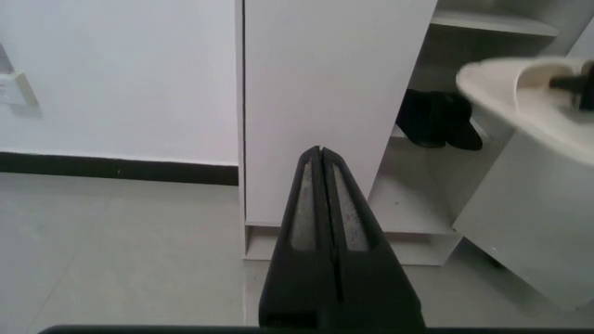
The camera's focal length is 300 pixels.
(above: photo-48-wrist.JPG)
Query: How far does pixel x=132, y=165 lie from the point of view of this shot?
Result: ~90.6 centimeters
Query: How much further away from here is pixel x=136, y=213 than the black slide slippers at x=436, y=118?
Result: ~20.2 centimeters
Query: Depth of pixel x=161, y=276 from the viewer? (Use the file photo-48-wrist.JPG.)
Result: ~72.3 centimeters
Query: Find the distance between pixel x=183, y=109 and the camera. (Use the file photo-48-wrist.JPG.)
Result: ~80.2 centimeters
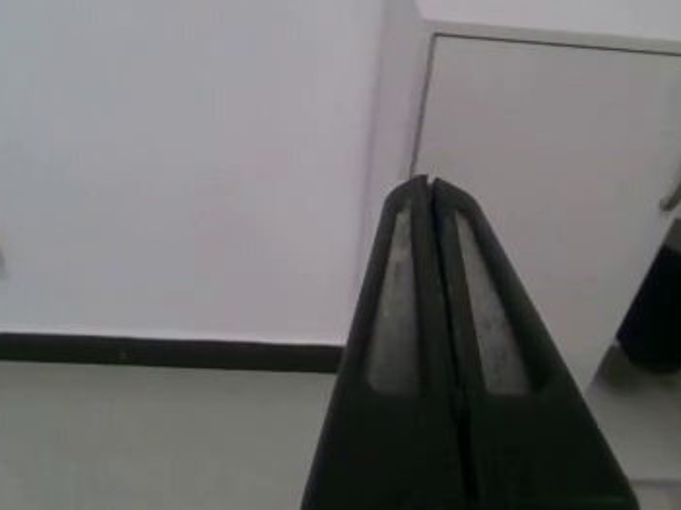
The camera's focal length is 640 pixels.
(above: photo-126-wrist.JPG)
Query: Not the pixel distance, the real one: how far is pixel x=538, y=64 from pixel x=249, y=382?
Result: ~86.2 centimeters
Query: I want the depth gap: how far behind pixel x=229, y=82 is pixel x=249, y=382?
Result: ~36.7 centimeters
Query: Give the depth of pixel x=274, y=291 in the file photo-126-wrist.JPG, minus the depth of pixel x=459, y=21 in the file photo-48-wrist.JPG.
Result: 59.4 centimeters
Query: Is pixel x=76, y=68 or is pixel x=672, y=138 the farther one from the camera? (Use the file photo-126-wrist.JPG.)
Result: pixel x=76, y=68
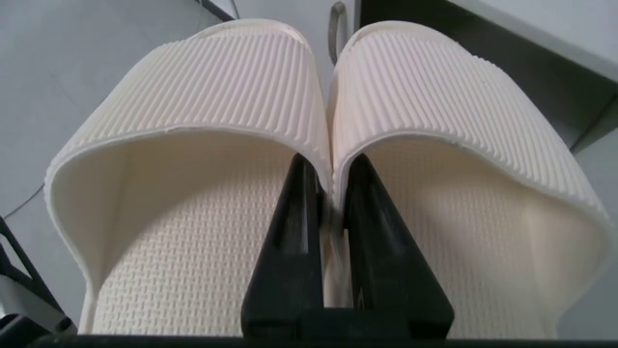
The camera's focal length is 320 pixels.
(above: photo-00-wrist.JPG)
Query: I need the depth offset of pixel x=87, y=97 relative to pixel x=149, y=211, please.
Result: ~121.3 centimeters
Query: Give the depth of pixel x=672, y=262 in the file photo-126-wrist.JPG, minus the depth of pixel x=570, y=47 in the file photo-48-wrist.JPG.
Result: 42.1 centimeters
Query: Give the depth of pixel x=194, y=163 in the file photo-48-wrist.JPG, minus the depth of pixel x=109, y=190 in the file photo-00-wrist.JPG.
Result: 73.2 centimeters
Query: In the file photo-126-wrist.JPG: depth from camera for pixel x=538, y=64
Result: ~46.1 centimeters
